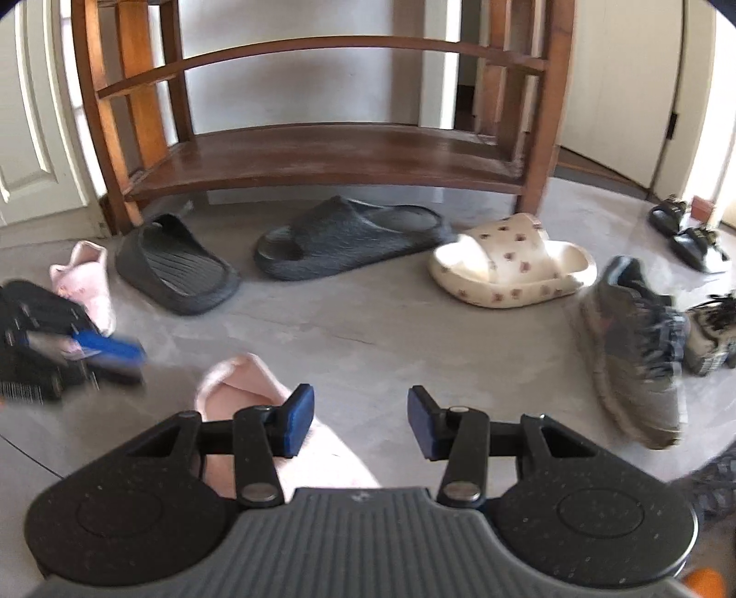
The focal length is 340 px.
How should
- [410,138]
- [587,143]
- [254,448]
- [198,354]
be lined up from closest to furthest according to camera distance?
[254,448] < [198,354] < [410,138] < [587,143]

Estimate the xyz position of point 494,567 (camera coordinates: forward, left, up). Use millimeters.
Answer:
(37, -20, -37)

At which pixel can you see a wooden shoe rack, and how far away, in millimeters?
(322,156), 459 millimeters

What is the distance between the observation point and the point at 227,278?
0.383 metres

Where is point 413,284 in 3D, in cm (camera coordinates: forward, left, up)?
(40.5, -6.2, 3.6)

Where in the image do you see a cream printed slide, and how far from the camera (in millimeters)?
[511, 262], 353 millimeters

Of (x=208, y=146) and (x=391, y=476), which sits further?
(x=208, y=146)

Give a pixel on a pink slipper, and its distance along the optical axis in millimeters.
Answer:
(239, 382), 237 millimeters

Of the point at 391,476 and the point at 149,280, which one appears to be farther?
the point at 149,280

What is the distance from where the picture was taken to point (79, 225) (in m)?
0.489

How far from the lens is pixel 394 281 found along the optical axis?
1.340 feet

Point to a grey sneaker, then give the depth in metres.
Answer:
[640, 349], 0.254 metres

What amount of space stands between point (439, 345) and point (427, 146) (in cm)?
34.0

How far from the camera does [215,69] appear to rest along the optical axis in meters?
0.578

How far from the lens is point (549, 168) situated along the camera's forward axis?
0.378 meters

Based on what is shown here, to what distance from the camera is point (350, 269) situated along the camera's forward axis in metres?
0.424

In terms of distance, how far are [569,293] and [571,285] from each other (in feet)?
0.041

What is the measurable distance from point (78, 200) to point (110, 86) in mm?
236

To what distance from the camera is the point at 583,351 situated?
1.069ft

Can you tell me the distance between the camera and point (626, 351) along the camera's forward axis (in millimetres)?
267

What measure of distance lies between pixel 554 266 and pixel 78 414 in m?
0.566
